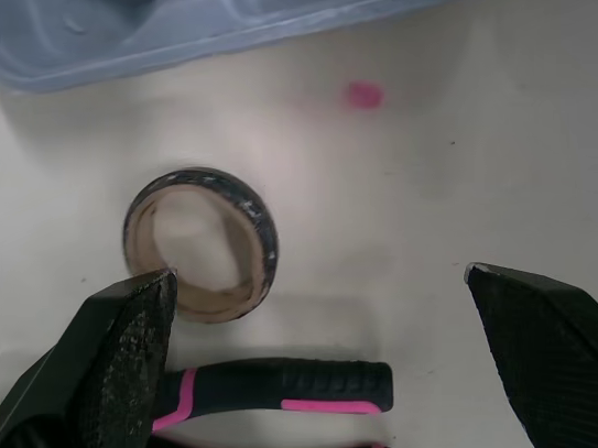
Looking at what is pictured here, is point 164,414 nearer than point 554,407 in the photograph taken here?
No

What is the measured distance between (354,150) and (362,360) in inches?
2.44

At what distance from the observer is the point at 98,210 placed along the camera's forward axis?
11.8cm

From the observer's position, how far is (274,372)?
4.64 inches

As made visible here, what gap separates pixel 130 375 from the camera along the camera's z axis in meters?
0.071

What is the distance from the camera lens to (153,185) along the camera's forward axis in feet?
0.354

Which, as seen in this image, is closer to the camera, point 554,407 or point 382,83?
point 554,407

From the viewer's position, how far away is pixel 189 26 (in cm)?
8.7

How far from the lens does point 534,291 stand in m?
0.078

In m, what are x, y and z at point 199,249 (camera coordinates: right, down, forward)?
(-0.027, 0.007, 0.120)

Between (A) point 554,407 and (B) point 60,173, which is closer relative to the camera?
(A) point 554,407

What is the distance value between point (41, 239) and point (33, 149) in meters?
0.027

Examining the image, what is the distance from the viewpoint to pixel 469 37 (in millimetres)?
96

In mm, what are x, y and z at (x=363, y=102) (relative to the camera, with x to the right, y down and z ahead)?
(16, -29, 103)

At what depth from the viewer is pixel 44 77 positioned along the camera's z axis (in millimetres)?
90

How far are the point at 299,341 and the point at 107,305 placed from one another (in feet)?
0.224

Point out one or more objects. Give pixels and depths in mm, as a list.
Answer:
- tape roll (203, 246): 119 mm
- black-and-pink pliers (283, 382): 116 mm

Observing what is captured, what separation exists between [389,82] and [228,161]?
4.3cm
